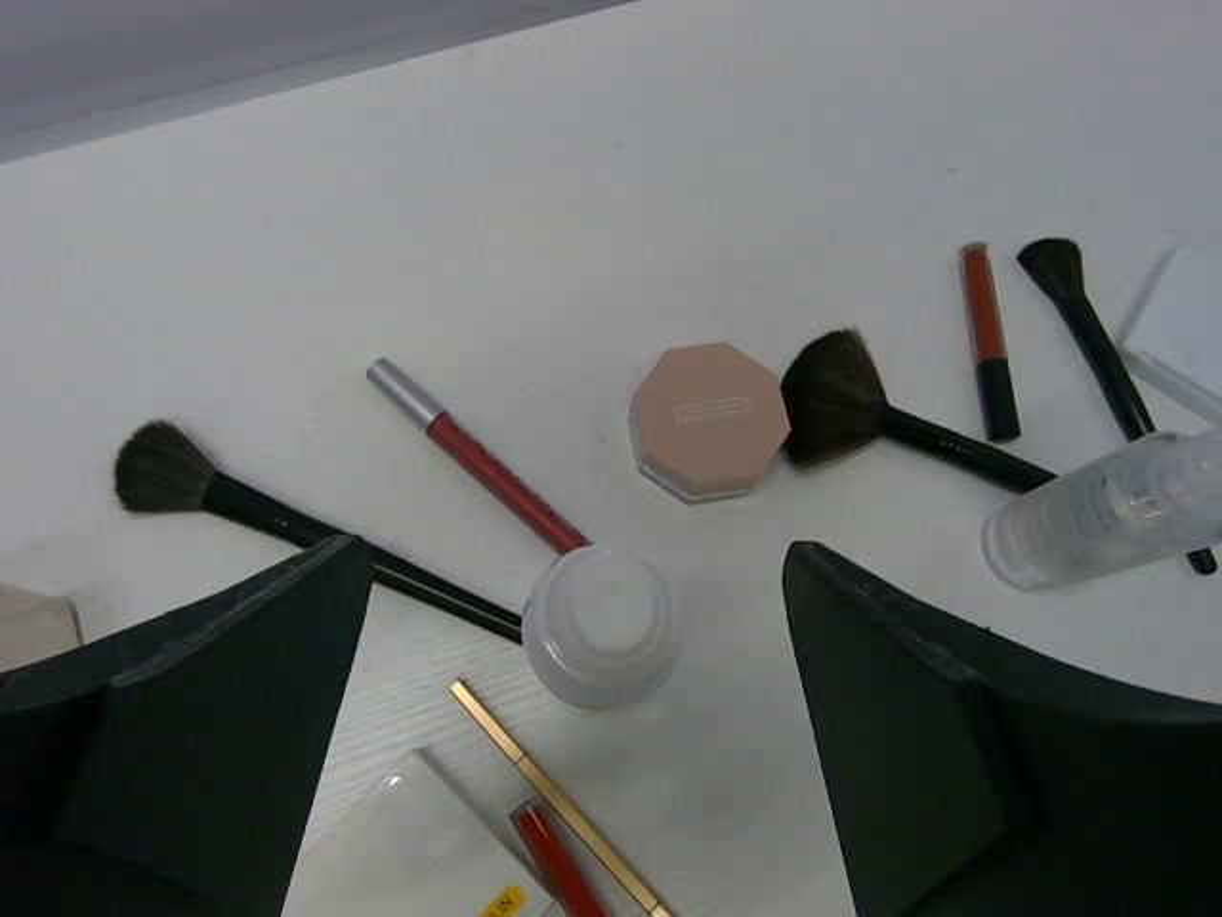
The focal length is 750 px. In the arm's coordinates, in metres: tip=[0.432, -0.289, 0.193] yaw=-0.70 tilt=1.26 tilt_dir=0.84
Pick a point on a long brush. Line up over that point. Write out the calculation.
Long brush: pixel (163, 472)
Where the gripper would land: (557, 662)
Error right in the image ≈ -0.166 m
Error up in the image ≈ 0.072 m
Image right, in the arm's axes = (cos(yaw), sin(yaw)) = (cos(-0.70), sin(-0.70)) = (0.765, -0.644)
Image up, in the arm's axes = (-sin(yaw), cos(yaw)) = (0.644, 0.765)
Move = error right · image right + error up · image up = -0.166 · (0.765, -0.644) + 0.072 · (0.644, 0.765) = (-0.081, 0.162) m
Goal = tip + move = (0.432, -0.289) + (-0.081, 0.162) = (0.351, -0.127) m
Distance to move = √((-0.081)² + 0.162²) = 0.181 m
Lined up to begin with (within 0.02 m)? 0.181 ≥ 0.02, so no
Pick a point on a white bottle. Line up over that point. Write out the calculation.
White bottle: pixel (1142, 505)
Where the gripper would land: (557, 662)
Error right in the image ≈ 0.188 m
Error up in the image ≈ 0.039 m
Image right, in the arm's axes = (cos(yaw), sin(yaw)) = (cos(-0.70), sin(-0.70)) = (0.765, -0.644)
Image up, in the arm's axes = (-sin(yaw), cos(yaw)) = (0.644, 0.765)
Move = error right · image right + error up · image up = 0.188 · (0.765, -0.644) + 0.039 · (0.644, 0.765) = (0.169, -0.091) m
Goal = tip + move = (0.432, -0.289) + (0.169, -0.091) = (0.601, -0.380) m
Distance to move = √(0.169² + (-0.091)²) = 0.192 m
Lined up to begin with (within 0.02 m)? 0.192 ≥ 0.02, so no
